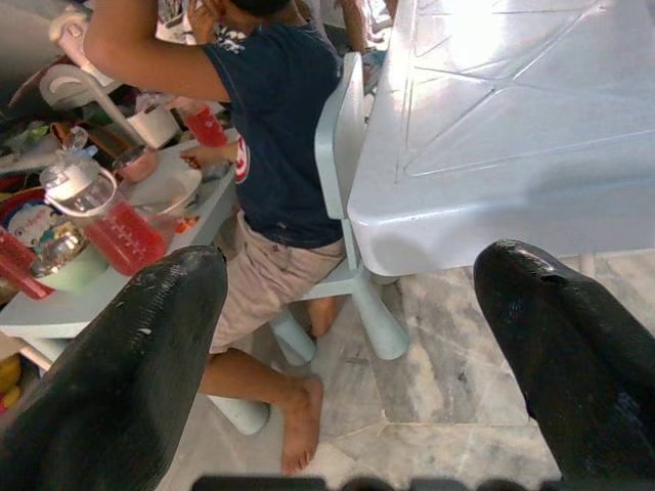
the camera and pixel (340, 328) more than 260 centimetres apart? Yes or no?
No

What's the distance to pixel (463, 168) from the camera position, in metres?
0.220 metres

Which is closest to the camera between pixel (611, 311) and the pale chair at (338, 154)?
Pixel (611, 311)

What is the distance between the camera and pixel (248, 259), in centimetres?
79.3 centimetres

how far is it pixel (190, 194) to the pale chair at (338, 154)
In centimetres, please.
40.7 centimetres

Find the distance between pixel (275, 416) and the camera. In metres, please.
0.955 metres

